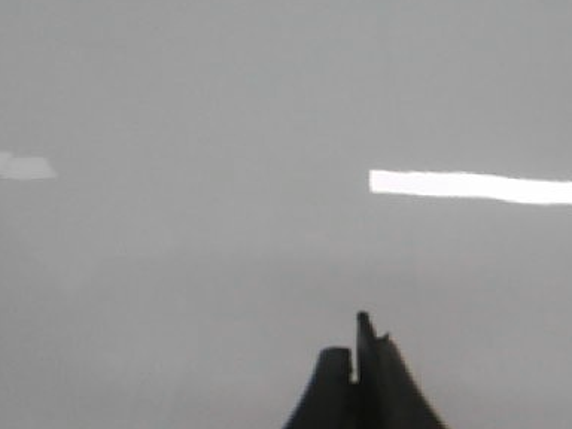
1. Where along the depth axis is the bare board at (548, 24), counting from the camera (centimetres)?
Its depth is about 32.3 centimetres.
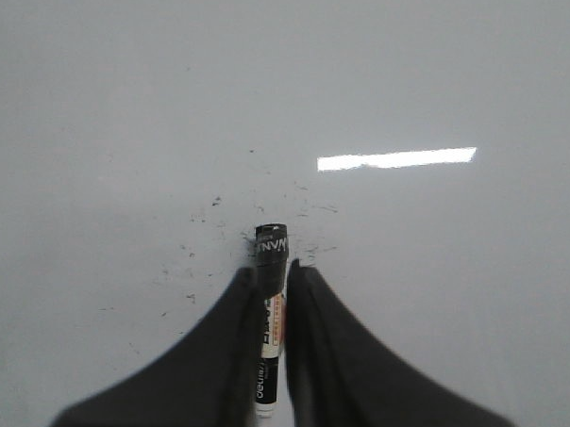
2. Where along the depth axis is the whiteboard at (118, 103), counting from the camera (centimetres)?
Its depth is about 31.3 centimetres.
